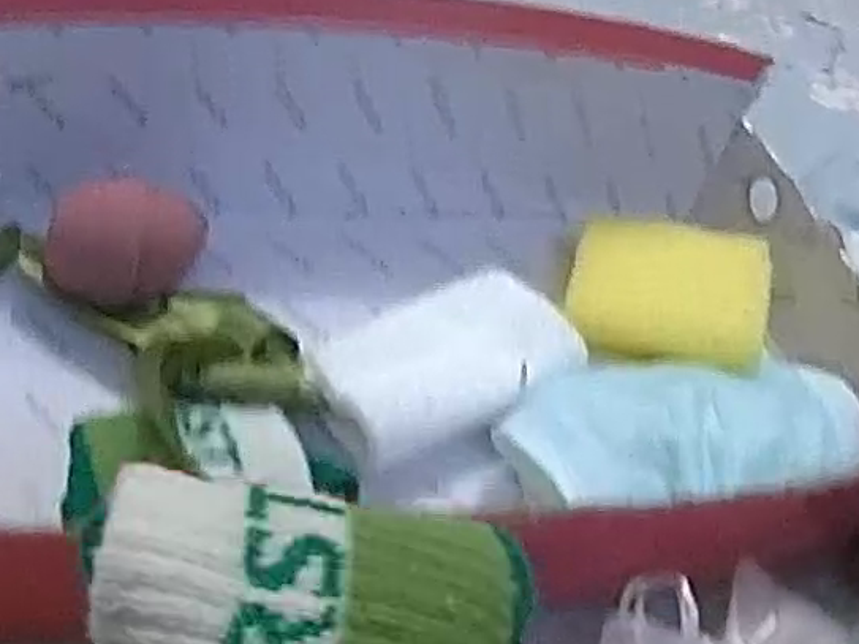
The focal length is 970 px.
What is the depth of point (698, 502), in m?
0.212
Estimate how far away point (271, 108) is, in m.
0.309
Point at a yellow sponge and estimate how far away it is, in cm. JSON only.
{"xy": [668, 287], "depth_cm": 29.7}
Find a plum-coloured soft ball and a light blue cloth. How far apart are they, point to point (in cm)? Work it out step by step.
Plum-coloured soft ball: pixel (124, 242), depth: about 27.5 cm
Light blue cloth: pixel (677, 440), depth: about 25.1 cm
Gap in the image plane: about 16.4 cm
Depth gap = 27.5 - 25.1 = 2.4 cm
Distance = sqrt(gap in the image plane^2 + depth gap^2) = sqrt(16.4^2 + 2.4^2) = 16.6 cm
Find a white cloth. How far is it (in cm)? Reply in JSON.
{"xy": [456, 375], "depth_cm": 26.8}
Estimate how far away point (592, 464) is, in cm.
24.8
